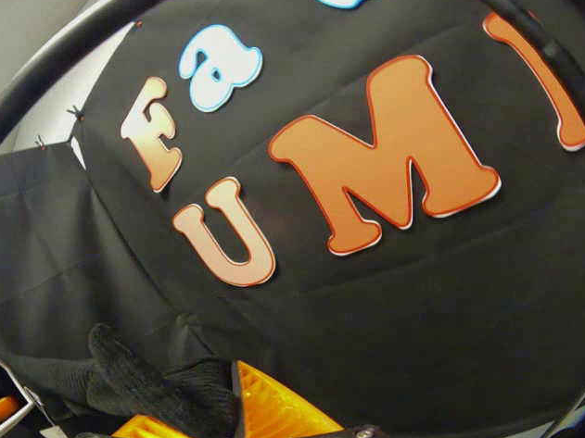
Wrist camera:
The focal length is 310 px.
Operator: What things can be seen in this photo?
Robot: Large cut-out letters on a dark sheet, a black glove-like item, yellow-orange gripper parts and a dark curved tube are in view.
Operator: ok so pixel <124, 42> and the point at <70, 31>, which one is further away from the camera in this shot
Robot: pixel <124, 42>
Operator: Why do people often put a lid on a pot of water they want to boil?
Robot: A lid traps heat, so the water boils sooner.
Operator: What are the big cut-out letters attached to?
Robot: A dark sheet
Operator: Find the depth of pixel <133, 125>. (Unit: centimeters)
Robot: 83.0
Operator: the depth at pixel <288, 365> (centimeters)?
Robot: 82.5
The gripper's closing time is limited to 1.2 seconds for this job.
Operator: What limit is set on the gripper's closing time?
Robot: 1.2 seconds
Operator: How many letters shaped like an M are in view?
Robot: There is one letter M in view.
